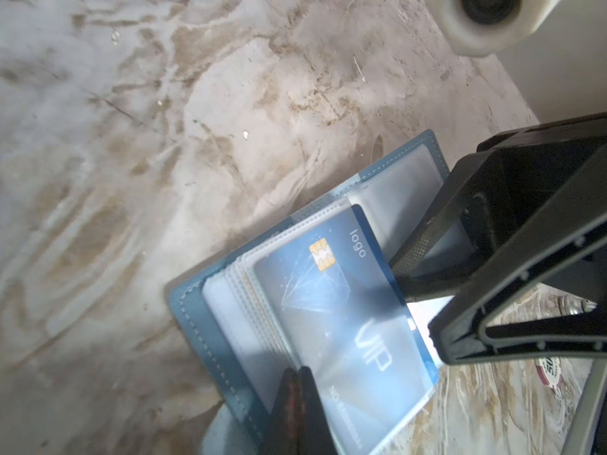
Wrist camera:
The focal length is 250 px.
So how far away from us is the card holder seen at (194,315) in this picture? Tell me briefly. 8.9 cm.
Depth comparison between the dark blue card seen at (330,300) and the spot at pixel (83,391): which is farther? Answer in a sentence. I think the dark blue card seen at (330,300).
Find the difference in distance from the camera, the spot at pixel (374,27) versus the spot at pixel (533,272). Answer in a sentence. I'd say 13.2 cm.
